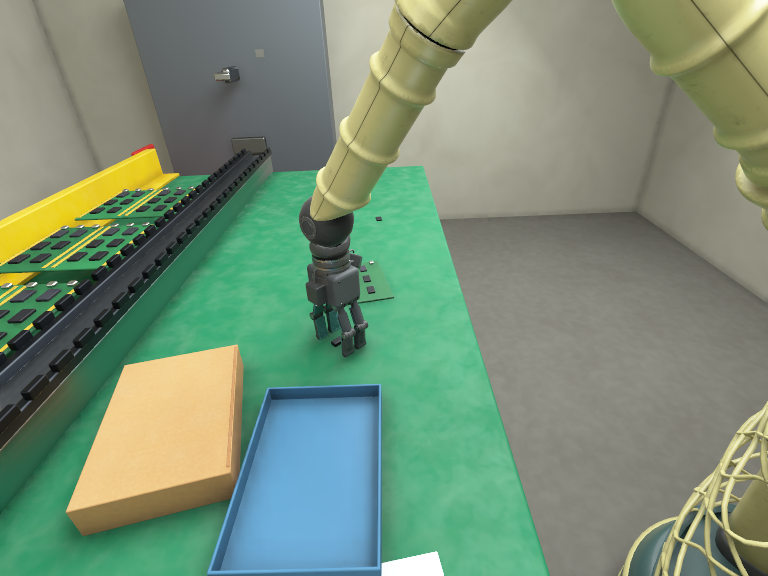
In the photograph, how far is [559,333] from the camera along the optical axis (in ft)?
6.626

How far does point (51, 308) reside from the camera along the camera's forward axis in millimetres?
756

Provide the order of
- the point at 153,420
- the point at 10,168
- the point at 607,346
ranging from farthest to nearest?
the point at 10,168 > the point at 607,346 > the point at 153,420

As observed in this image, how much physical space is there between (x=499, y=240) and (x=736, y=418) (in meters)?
1.674

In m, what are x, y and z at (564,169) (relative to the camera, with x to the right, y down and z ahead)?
(1.323, -0.868, 3.109)

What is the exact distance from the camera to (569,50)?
2.718 m

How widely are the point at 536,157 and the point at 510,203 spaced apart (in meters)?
0.371

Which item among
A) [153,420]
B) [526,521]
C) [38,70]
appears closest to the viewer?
[526,521]

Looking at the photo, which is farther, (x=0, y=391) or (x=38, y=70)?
(x=38, y=70)

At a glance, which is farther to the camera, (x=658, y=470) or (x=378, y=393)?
(x=658, y=470)

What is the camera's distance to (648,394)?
1.666 m

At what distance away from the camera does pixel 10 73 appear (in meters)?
2.404

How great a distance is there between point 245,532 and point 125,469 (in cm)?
17.1

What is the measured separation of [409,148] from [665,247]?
5.955ft

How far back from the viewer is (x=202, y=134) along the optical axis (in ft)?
9.004

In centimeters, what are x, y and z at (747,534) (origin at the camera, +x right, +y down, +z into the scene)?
(76.7, 52.0, 89.6)

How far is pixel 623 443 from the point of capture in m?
1.477

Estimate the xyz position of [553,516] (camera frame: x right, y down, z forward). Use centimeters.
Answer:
(50.6, 68.3, 126.8)

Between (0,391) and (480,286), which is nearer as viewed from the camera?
(0,391)

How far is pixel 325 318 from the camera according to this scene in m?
0.873

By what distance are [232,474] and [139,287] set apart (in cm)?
46.8

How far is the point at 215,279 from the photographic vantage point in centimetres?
103.7

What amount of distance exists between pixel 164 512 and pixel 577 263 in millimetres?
2578
